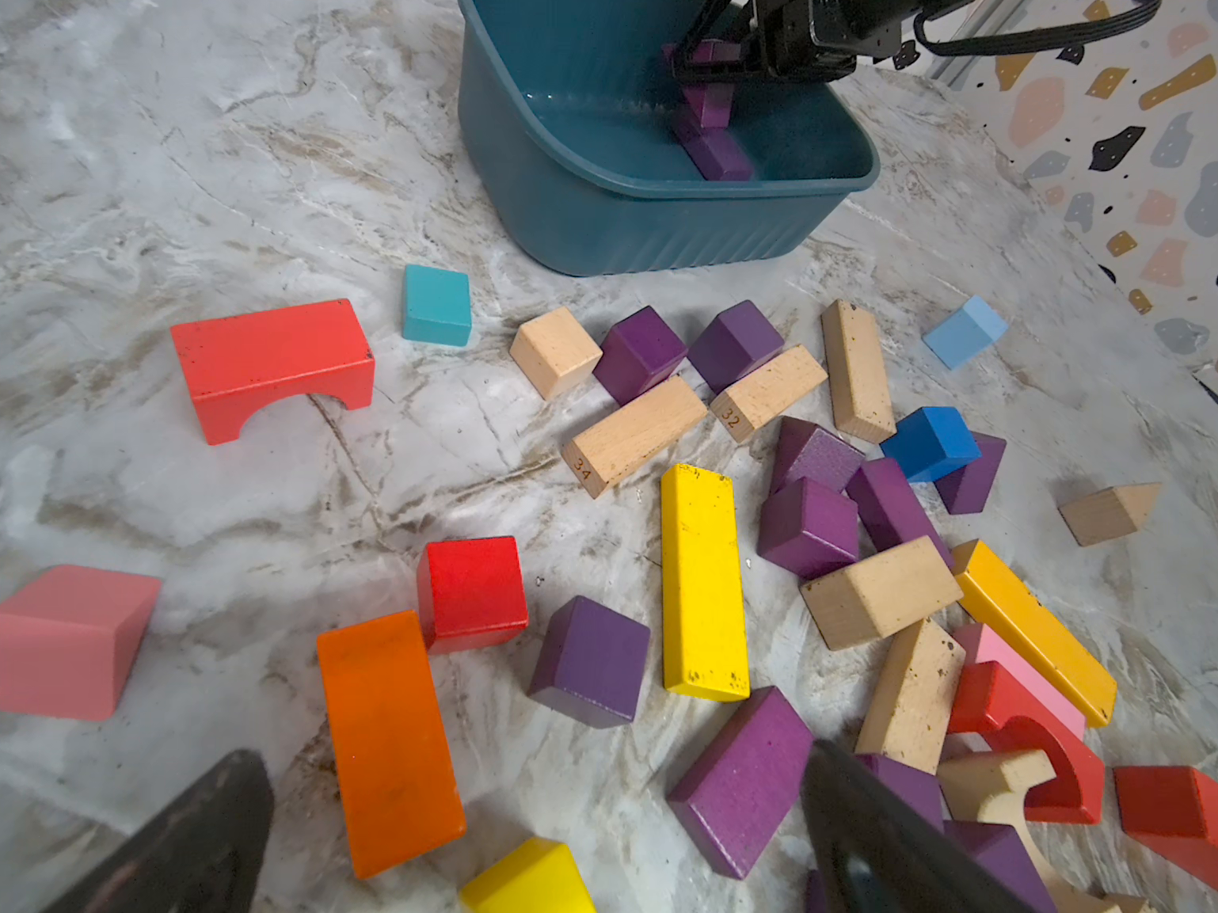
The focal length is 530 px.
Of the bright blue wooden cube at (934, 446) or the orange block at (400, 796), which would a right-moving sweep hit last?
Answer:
the bright blue wooden cube
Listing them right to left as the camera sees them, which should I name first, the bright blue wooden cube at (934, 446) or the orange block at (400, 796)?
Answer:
the bright blue wooden cube
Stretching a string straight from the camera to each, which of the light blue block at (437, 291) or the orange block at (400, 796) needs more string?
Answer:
the light blue block
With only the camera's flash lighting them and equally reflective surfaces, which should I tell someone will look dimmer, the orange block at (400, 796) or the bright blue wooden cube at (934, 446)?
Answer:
the bright blue wooden cube
